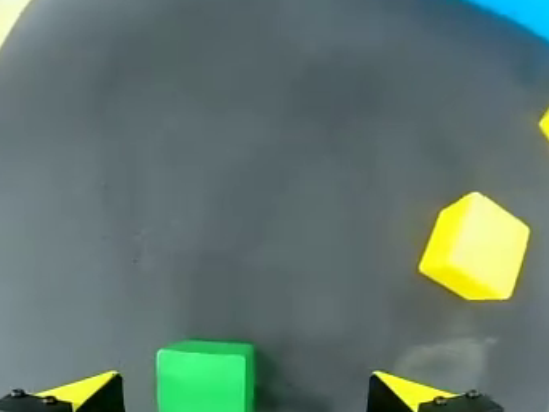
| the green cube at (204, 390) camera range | 9.2 centimeters. |
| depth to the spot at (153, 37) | 17.0 centimeters. |
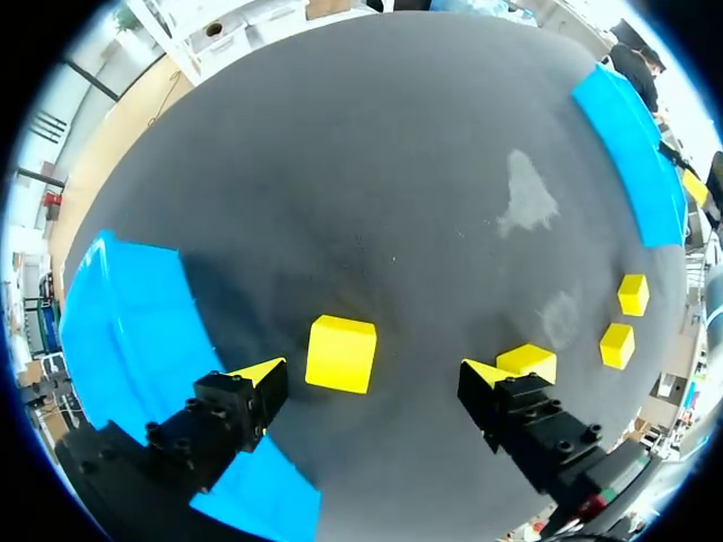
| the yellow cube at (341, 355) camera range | 10.4 centimeters. |
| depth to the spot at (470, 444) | 13.5 centimeters. |
